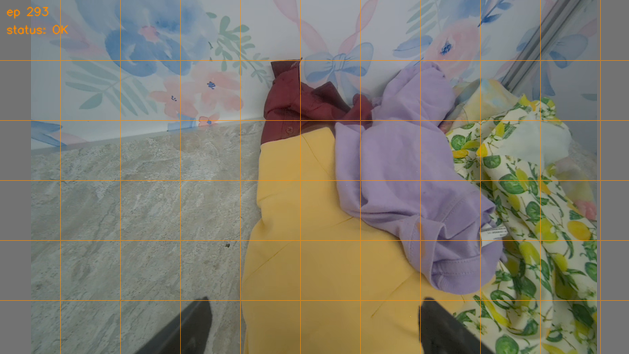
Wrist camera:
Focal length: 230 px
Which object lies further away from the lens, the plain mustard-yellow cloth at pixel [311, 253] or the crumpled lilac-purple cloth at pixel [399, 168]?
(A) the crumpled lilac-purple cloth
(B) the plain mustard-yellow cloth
A
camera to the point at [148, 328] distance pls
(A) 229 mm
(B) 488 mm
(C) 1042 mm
A
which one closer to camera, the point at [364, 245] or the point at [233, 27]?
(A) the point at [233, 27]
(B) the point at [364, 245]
B
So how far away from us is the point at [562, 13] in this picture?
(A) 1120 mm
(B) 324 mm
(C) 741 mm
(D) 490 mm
D
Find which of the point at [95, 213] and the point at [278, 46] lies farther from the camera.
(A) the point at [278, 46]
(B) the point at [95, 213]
A
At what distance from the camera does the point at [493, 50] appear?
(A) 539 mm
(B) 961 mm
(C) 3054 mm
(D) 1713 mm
A
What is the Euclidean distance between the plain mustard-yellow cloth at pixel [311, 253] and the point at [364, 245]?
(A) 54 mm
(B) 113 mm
A
